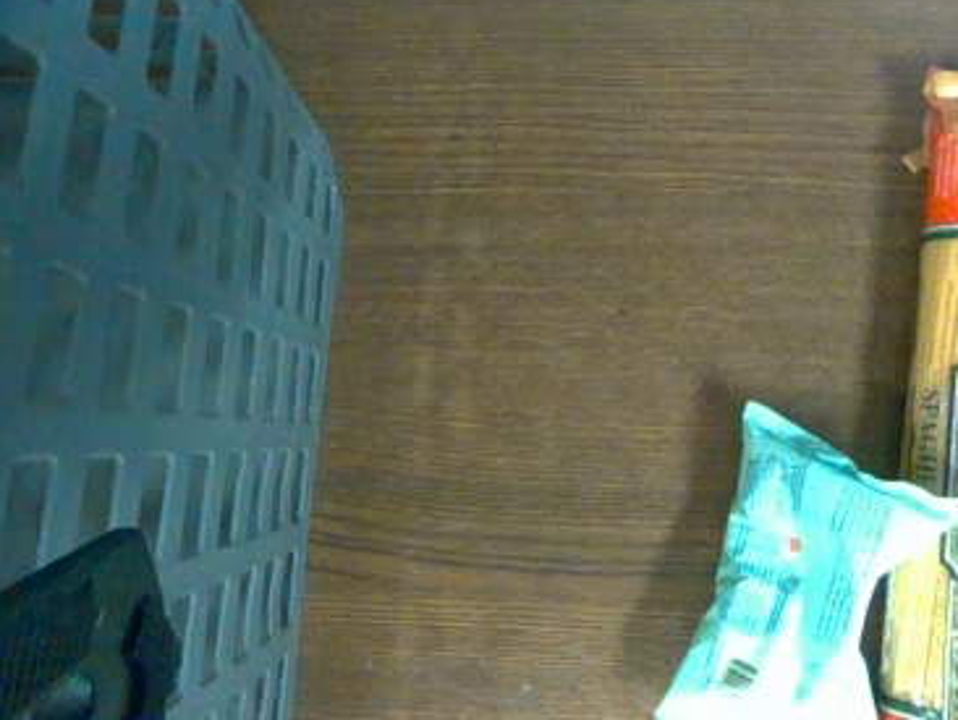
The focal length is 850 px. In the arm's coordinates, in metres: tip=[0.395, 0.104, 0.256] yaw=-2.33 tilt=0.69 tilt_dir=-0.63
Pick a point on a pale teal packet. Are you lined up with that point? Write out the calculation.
Pale teal packet: pixel (828, 522)
Spot straight below the gripper: (646, 500)
Error right in the image ≈ 0.067 m
Error up in the image ≈ -0.005 m
Image right, in the arm's axes = (cos(yaw), sin(yaw)) = (cos(-2.33), sin(-2.33)) = (-0.688, -0.725)
Image up, in the arm's axes = (-sin(yaw), cos(yaw)) = (0.725, -0.688)
Move = error right * image right + error up * image up = 0.067 * (-0.688, -0.725) + (-0.005) * (0.725, -0.688) = (-0.050, -0.045) m
Target = tip + move = (0.395, 0.104) + (-0.050, -0.045) = (0.345, 0.059) m
Length of the move = sqrt((-0.050)^2 + (-0.045)^2) = 0.067 m
Lined up (within 0.02 m)? 0.067 >= 0.02, so no
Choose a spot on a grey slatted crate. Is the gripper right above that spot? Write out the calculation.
Grey slatted crate: pixel (66, 388)
Spot straight below the gripper: (646, 500)
Error right in the image ≈ -0.109 m
Error up in the image ≈ 0.026 m
Image right, in the arm's axes = (cos(yaw), sin(yaw)) = (cos(-2.33), sin(-2.33)) = (-0.688, -0.725)
Image up, in the arm's axes = (-sin(yaw), cos(yaw)) = (0.725, -0.688)
Move = error right * image right + error up * image up = -0.109 * (-0.688, -0.725) + 0.026 * (0.725, -0.688) = (0.094, 0.061) m
Target = tip + move = (0.395, 0.104) + (0.094, 0.061) = (0.489, 0.165) m
Length of the move = sqrt(0.094^2 + 0.061^2) = 0.112 m
Lined up (within 0.02 m)? 0.112 >= 0.02, so no
